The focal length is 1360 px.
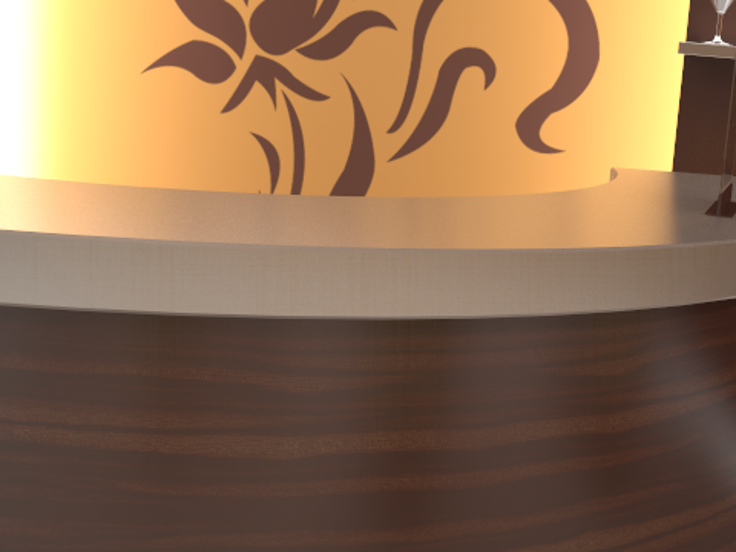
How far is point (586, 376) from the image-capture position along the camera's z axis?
6.86ft

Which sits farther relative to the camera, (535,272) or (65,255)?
(535,272)

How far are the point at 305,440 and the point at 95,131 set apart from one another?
3.47 meters

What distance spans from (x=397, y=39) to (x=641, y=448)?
3003 millimetres

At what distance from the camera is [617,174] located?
10.1 ft

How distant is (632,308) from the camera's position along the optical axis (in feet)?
6.72

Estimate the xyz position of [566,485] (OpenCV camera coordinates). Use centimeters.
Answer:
(31, 33, 211)

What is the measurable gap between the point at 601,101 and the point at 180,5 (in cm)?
157

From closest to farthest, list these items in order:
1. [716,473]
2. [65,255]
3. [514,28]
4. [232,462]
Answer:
[65,255] → [232,462] → [716,473] → [514,28]

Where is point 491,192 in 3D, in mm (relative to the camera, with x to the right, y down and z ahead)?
(455, -308, 4993)

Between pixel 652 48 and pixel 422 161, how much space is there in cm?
93

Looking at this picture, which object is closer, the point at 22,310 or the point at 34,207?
the point at 22,310

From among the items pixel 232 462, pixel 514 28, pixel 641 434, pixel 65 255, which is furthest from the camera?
pixel 514 28

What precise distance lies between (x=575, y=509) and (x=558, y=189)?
9.60 feet

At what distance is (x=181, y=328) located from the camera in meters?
1.88

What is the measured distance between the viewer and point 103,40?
5134 millimetres

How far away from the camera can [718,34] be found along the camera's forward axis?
3.90 metres

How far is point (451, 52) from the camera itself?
16.2 ft

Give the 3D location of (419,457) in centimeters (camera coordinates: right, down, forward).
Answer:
(8, 27, 199)

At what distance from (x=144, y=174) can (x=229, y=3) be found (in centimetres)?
71

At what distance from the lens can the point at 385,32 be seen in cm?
496

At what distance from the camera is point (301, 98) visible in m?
5.05
